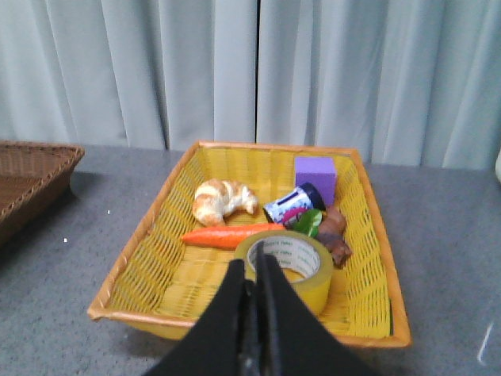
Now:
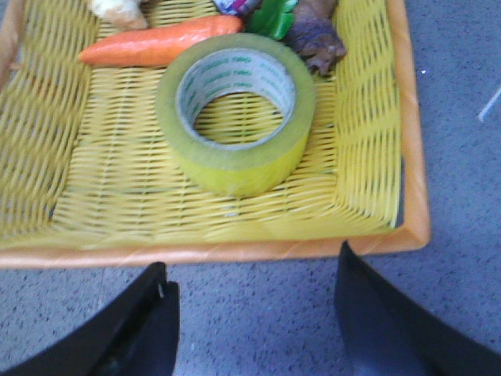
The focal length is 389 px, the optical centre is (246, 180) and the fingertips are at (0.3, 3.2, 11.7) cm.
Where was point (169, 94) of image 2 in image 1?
[242, 252]
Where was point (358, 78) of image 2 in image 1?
[360, 264]
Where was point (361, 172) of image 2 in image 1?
[365, 315]
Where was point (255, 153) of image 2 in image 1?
[295, 285]
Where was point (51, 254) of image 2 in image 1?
[163, 317]
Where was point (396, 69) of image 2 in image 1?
[381, 254]
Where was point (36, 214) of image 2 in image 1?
[141, 313]
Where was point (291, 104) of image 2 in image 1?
[317, 266]
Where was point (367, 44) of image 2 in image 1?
[364, 247]
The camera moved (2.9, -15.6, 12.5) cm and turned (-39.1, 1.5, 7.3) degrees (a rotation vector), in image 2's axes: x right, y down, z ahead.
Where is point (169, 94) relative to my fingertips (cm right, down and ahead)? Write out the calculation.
In image 1: (242, 252)
Lens distortion: small
Without the rotation = (242, 252) rotated by (39.1, -1.5, -7.3) degrees = (222, -31)
Shift in y = -31 - 94 = -125 px
Pixels from centre = -31 - 180 = -211 px
Depth = (focal length × move down - pixels from centre × move ahead) / shift = (389 × (-15.6) - (-211) × 12.5) / (-125) = (-6068.4 - (-2637.5)) / (-125) = -3430.9 / (-125) = 27.4 cm
Right of the camera = (x - centre x) × depth / focal length = (169 - 246) × 27.4 / 389 = -5.4 cm
Down from the camera = (y - centre y) × depth / focal length = (94 - 180) × 27.4 / 389 = -6.1 cm
From the fingertips = (right, down, depth) - fingertips = (-5.4, -6.1, 27.4) - (0.3, 3.2, 11.7) = (-5.7, -9.3, 15.7) cm
If I closed now, would that point be between the fingertips? no
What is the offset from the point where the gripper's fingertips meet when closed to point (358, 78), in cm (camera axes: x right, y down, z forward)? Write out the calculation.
In image 1: (360, 264)
Lens distortion: small
Without the rotation = (360, 264) rotated by (39.1, -1.5, -7.3) degrees = (352, -34)
Shift in y = -34 - 78 = -112 px
Pixels from centre = -34 - 180 = -214 px
Depth = (focal length × move down - pixels from centre × move ahead) / shift = (389 × (-15.6) - (-214) × 12.5) / (-112) = (-6068.4 - (-2675)) / (-112) = -3393.4 / (-112) = 30.3 cm
Right of the camera = (x - centre x) × depth / focal length = (358 - 246) × 30.3 / 389 = 8.7 cm
Down from the camera = (y - centre y) × depth / focal length = (78 - 180) × 30.3 / 389 = -7.9 cm
From the fingertips = (right, down, depth) - fingertips = (8.7, -7.9, 30.3) - (0.3, 3.2, 11.7) = (8.4, -11.1, 18.6) cm
If I closed now, would that point be between the fingertips? no
